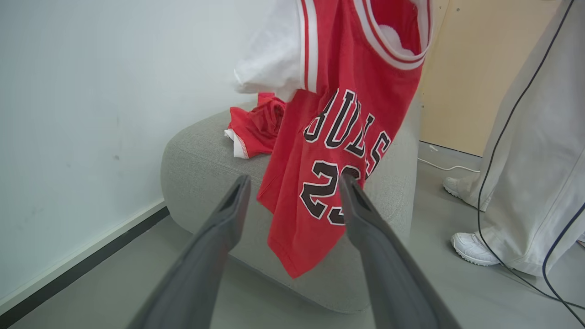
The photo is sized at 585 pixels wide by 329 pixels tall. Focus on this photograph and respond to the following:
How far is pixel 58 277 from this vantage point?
1.515 ft

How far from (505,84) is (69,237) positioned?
74.78 inches

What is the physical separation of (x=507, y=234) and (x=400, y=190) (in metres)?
0.477

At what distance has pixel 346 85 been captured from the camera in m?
0.201

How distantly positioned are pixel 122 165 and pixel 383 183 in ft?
1.978

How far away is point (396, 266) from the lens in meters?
0.071

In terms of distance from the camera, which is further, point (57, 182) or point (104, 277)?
point (104, 277)

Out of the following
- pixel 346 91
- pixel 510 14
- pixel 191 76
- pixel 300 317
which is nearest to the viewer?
pixel 346 91

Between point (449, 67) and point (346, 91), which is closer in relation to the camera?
point (346, 91)

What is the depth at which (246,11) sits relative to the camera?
70.8 centimetres

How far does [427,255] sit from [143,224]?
2.869 feet

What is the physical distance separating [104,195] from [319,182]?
1.859ft

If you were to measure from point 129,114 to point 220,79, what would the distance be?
311mm

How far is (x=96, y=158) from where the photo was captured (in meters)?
0.472

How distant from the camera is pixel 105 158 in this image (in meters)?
0.489

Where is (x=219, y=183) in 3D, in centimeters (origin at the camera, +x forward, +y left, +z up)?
(43.0, 14.9, -1.5)

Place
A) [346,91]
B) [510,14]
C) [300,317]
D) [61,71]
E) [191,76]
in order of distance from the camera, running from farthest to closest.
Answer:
[510,14]
[191,76]
[300,317]
[61,71]
[346,91]

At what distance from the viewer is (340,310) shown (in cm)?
43.8

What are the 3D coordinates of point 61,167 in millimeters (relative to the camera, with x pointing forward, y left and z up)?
(417, 473, 17)

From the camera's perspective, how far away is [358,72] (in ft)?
0.694

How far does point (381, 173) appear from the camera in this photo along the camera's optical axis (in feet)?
1.401

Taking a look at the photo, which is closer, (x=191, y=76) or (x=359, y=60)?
(x=359, y=60)

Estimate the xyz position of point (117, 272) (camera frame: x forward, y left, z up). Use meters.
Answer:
(0.535, 0.452, -0.245)
